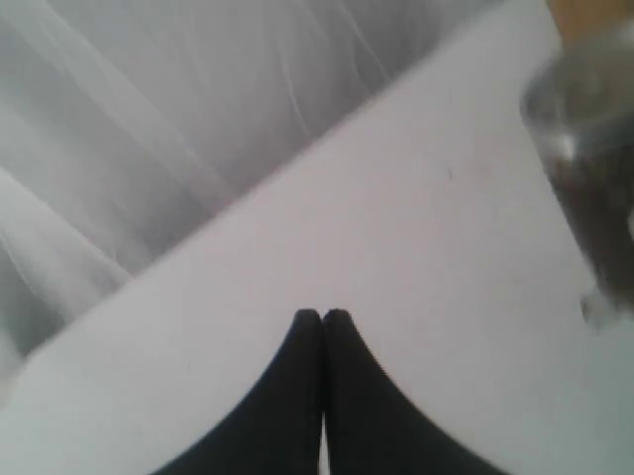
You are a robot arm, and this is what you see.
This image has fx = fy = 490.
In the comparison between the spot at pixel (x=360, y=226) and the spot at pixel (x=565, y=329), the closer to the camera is the spot at pixel (x=565, y=329).
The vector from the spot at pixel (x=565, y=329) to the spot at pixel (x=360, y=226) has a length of 24.2cm.
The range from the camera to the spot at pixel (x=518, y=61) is 53.7cm.
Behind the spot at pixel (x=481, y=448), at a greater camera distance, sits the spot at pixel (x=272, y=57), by 49.3cm.
